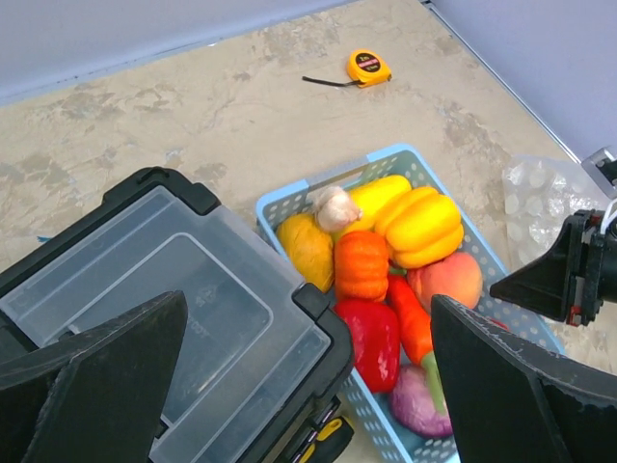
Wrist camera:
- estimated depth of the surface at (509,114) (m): 0.678
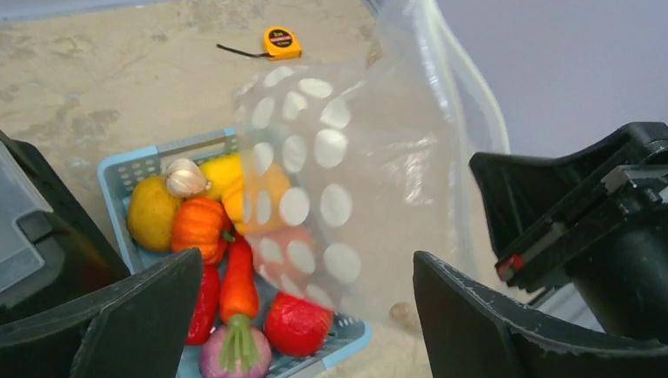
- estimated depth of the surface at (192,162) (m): 0.457
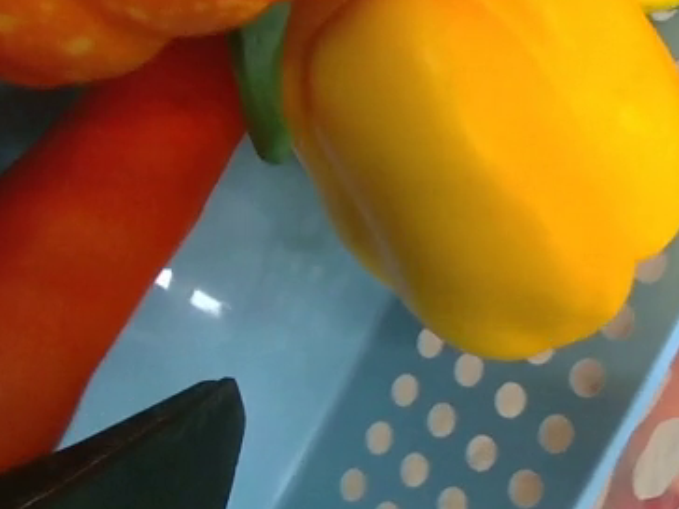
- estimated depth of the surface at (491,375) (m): 0.199
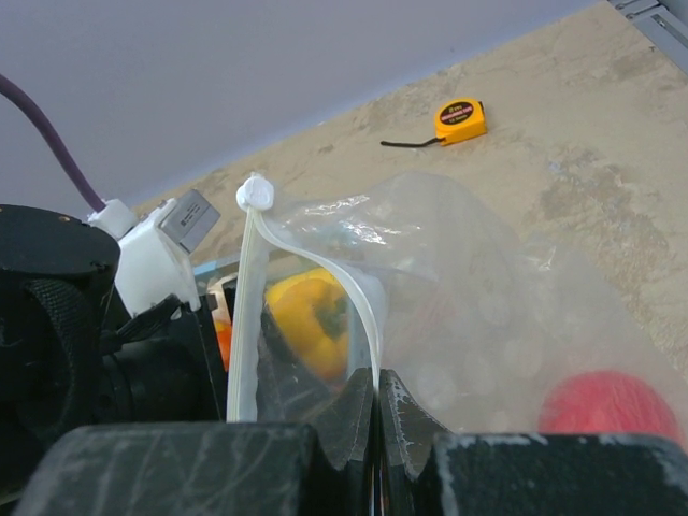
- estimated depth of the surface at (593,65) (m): 0.506
